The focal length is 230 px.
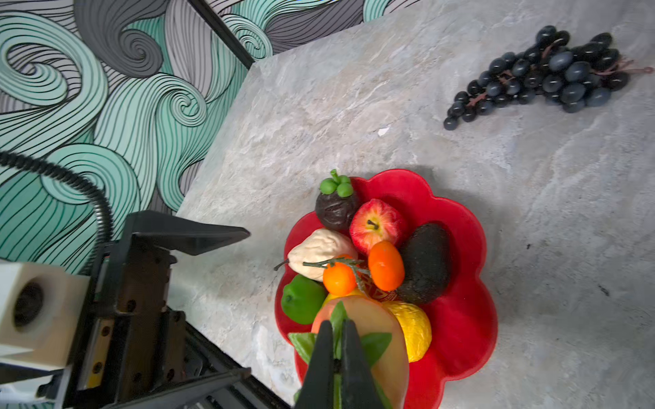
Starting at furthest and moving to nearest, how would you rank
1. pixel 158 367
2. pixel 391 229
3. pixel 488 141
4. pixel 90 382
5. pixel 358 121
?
pixel 358 121 > pixel 488 141 > pixel 391 229 > pixel 158 367 > pixel 90 382

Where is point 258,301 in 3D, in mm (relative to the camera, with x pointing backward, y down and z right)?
(-383, 157, -131)

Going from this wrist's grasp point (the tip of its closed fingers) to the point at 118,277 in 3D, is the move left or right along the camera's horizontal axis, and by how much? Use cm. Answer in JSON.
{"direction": "left", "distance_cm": 15.0}

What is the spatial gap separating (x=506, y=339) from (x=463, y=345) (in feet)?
0.171

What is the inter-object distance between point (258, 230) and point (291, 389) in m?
0.250

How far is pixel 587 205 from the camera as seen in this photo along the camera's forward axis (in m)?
0.230

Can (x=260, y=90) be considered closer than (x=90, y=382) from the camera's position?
No

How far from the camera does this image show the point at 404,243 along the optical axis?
25.4cm

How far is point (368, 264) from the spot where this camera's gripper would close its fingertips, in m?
0.138

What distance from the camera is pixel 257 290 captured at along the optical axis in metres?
0.393

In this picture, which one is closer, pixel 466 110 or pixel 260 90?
pixel 466 110

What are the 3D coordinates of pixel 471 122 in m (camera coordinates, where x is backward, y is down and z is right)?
(-0.324, -0.104, 0.189)

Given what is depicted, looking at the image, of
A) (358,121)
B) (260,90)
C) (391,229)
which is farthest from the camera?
(260,90)

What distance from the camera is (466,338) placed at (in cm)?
20.8

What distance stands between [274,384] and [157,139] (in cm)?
65.4

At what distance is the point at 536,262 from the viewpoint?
232 mm

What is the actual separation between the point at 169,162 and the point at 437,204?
0.726 meters

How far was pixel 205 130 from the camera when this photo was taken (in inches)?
28.91

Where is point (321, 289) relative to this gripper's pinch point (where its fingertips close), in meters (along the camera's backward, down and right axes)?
(-0.191, 0.052, -0.018)

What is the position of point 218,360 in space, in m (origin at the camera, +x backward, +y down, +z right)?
(-0.372, 0.242, -0.193)

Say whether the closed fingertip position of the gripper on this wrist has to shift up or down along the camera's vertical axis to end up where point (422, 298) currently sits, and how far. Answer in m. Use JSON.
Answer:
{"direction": "down", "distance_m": 0.039}

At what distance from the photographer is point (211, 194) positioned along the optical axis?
58.8cm

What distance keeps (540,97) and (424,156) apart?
151 millimetres

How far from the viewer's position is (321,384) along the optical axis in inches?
2.42

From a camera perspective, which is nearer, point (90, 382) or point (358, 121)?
point (90, 382)

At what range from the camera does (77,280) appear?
0.152 meters

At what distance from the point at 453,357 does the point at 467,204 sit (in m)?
0.161
